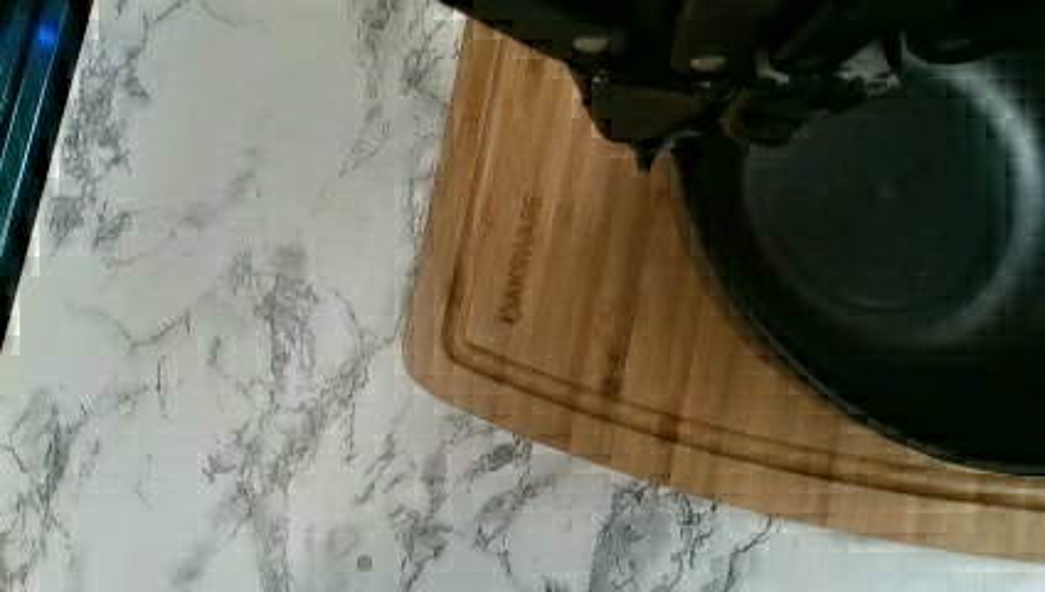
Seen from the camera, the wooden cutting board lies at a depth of 281 mm.
